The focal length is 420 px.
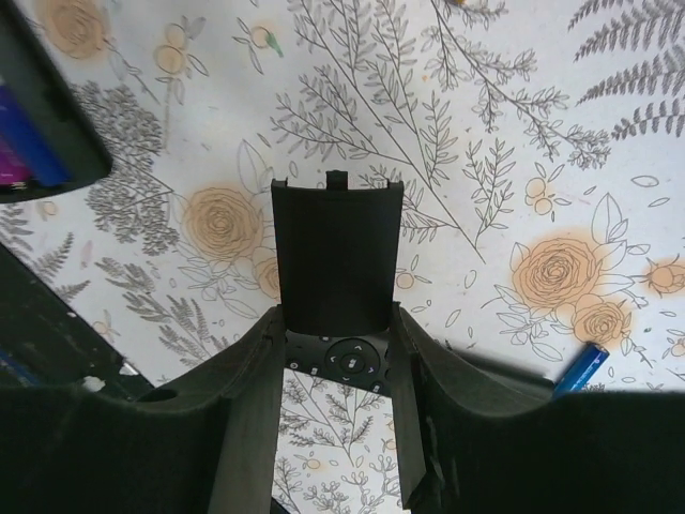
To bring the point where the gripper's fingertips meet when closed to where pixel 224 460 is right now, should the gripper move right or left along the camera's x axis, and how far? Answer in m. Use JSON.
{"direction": "left", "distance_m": 0.017}

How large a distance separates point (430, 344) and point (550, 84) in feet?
0.451

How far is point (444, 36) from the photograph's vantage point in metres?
0.173

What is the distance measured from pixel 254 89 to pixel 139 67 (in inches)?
2.03

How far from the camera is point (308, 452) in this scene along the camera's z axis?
27.6cm

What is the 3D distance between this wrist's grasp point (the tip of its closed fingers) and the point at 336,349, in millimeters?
80

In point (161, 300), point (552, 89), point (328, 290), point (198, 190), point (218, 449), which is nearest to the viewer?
point (218, 449)

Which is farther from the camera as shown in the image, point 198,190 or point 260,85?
point 198,190

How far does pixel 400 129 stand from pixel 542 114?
0.203 feet

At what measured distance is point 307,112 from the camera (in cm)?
18.9

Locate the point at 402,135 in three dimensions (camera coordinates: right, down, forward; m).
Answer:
(0.027, -0.057, 0.190)

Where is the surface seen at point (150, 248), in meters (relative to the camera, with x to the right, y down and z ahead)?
(-0.102, -0.007, 0.221)

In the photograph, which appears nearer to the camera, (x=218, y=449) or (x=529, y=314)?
(x=218, y=449)

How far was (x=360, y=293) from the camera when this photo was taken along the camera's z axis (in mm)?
138

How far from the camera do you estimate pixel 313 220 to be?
123 millimetres

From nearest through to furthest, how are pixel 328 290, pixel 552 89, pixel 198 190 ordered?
pixel 328 290 < pixel 552 89 < pixel 198 190

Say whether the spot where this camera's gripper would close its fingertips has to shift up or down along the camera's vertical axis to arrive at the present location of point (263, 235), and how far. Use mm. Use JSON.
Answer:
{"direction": "up", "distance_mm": 33}

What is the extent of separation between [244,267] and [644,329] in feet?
0.713

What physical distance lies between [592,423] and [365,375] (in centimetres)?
20.2

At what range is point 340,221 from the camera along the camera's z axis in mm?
123

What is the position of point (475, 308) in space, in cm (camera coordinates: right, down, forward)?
(7.1, 2.5, 22.5)

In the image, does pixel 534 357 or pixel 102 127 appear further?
pixel 534 357

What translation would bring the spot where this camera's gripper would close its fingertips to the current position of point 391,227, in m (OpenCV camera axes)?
(0.016, -0.029, -0.022)

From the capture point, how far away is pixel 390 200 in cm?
12.2

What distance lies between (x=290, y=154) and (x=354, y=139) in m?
0.031

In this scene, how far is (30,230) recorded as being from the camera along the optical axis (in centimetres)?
22.1

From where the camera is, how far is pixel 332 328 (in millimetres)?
145
